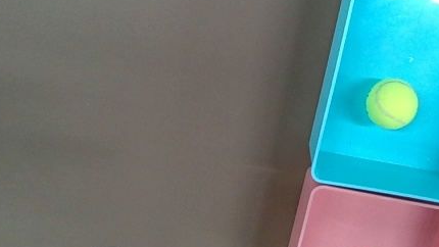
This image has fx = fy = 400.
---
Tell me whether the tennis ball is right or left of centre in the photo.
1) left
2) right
2) right
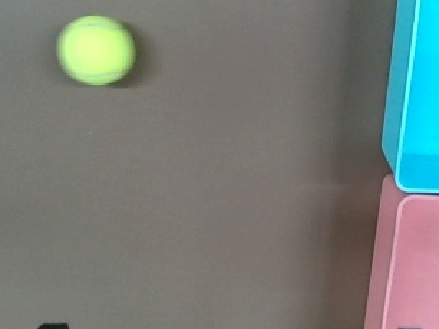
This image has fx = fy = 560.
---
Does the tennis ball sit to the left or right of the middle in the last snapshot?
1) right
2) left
2) left
